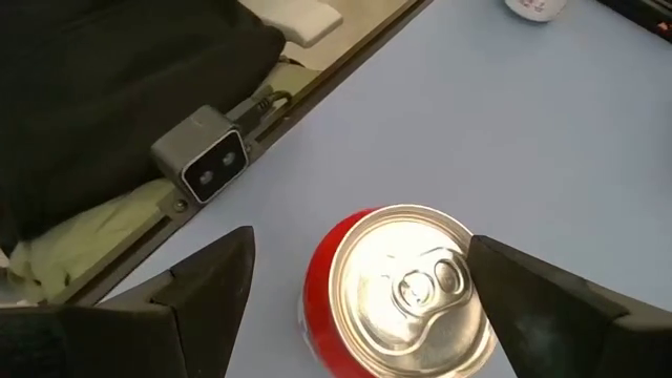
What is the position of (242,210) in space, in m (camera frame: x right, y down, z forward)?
(-0.067, 0.013, 0.233)

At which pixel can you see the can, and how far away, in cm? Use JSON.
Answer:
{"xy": [404, 289], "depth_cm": 10.4}

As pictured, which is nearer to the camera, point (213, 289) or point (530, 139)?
point (213, 289)

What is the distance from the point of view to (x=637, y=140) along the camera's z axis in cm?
29.1

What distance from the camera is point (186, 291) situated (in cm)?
6.5

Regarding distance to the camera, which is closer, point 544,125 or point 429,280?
point 429,280

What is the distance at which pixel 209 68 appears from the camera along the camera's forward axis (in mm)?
285

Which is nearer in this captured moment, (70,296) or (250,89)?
(70,296)

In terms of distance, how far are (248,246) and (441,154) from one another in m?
0.205

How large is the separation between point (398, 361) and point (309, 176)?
0.167 m

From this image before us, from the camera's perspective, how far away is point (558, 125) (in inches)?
11.37

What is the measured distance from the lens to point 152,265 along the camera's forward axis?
0.213 metres

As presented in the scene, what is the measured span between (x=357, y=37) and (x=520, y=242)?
21.9 centimetres

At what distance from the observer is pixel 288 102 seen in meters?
0.269

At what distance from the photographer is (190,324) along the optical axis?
66 mm

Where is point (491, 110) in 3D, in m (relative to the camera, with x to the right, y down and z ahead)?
(0.130, -0.069, 0.288)

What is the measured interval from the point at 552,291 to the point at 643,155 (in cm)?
30.4

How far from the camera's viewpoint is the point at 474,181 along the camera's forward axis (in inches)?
10.22
